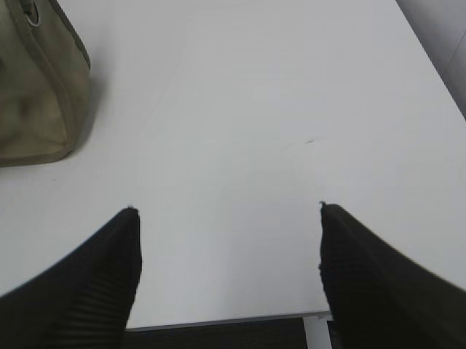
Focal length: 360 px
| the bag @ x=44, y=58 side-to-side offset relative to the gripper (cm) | 17.0 to the left |
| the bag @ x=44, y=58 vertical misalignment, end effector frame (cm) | 2.1 up |
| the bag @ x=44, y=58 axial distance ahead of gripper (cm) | 25.2 |
